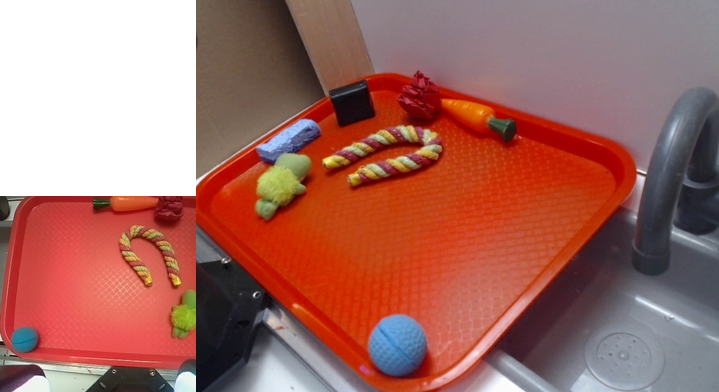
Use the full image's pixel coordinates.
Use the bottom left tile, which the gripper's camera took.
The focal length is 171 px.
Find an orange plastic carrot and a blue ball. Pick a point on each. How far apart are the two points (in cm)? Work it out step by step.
Orange plastic carrot: at (128, 202), depth ≈ 28.7 cm
Blue ball: at (25, 339), depth ≈ 25.6 cm
Difference across the image ≈ 28.3 cm
Depth difference = 28.7 - 25.6 = 3.1 cm
Distance = sqrt(difference across the image^2 + depth difference^2) = sqrt(28.3^2 + 3.1^2) = 28.5 cm
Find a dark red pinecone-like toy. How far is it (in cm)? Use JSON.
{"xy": [168, 205], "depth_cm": 26.5}
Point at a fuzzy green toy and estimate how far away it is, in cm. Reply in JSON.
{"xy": [188, 313], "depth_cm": 25.1}
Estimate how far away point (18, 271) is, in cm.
30.0
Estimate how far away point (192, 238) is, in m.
0.295
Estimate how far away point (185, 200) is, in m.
0.291
